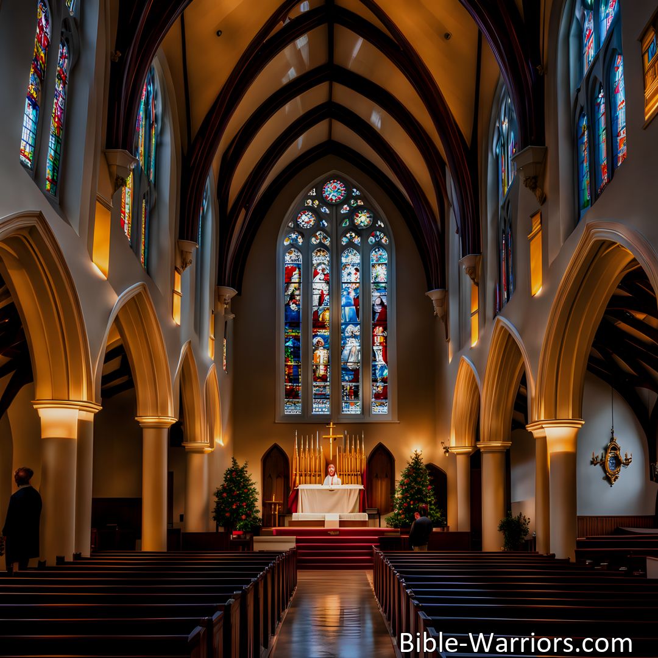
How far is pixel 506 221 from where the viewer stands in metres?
15.0

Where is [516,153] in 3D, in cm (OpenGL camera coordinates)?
(284, 265, -1230)

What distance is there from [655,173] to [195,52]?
1035 centimetres

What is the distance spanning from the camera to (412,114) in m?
19.6

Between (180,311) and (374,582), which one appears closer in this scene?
(374,582)

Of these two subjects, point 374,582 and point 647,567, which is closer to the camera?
point 647,567

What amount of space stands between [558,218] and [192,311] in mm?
8656

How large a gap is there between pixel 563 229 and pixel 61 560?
7.56 m

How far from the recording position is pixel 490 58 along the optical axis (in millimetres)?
15258

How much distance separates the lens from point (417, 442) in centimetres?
2352

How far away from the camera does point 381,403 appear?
24.0 meters

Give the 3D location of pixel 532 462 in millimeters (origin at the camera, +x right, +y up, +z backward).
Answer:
(5520, -3617, -22078)

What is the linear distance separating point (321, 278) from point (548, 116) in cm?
1314

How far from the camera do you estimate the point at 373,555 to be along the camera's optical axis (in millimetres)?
15383

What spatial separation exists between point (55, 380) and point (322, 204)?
16059mm

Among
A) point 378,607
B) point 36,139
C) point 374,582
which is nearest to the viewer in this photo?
point 36,139

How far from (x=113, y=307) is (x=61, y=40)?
3.51m

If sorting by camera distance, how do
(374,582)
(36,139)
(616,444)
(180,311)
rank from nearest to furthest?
(36,139), (374,582), (180,311), (616,444)

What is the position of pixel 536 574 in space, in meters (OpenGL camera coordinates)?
(2.00, -2.36, -7.82)

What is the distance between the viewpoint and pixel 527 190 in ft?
43.9

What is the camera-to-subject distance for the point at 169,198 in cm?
1515

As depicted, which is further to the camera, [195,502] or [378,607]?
[195,502]

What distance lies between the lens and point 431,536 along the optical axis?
57.6 feet
